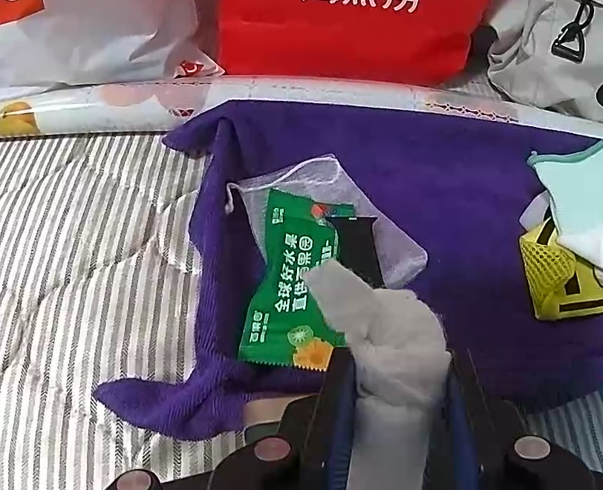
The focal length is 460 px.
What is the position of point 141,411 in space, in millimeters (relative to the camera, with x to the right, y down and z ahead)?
(-75, 73, 187)

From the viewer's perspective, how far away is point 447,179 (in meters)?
0.328

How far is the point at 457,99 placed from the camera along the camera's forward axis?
34.1 centimetres

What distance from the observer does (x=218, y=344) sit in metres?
0.200

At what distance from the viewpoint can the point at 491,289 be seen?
27.1 cm

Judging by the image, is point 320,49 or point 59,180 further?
point 320,49

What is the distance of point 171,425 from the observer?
18.5cm

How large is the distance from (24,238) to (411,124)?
0.288 m

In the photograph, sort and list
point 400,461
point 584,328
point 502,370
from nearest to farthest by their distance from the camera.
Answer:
point 400,461, point 502,370, point 584,328

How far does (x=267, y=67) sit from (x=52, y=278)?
249 mm

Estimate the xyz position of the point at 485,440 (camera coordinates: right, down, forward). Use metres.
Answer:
(0.034, 0.038, 0.077)

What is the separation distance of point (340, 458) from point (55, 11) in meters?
0.314

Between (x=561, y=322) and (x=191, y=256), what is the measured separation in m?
0.240

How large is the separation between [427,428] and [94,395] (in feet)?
0.518

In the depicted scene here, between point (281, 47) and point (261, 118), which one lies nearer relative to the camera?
point (261, 118)

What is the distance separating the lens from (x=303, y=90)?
31.8cm

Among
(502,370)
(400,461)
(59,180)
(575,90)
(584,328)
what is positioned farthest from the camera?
(575,90)

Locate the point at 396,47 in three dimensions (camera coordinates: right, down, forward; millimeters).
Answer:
(77, -173, 365)

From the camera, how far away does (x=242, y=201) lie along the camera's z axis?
0.280 meters

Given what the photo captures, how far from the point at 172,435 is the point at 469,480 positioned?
0.496ft

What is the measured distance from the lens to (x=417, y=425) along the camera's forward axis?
106 mm

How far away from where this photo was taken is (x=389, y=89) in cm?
33.6

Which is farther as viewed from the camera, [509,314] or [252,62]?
[252,62]
